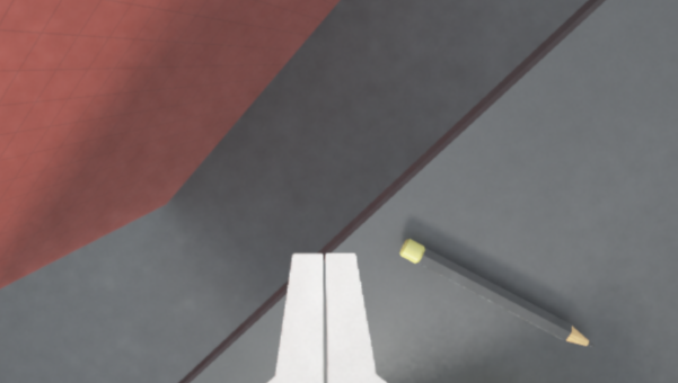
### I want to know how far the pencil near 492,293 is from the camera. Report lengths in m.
roughly 0.221 m

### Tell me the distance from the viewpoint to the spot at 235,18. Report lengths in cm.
roughly 71.4 cm

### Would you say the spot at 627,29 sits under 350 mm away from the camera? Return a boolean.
true

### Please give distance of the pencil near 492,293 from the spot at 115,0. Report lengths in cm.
roughly 44.2 cm

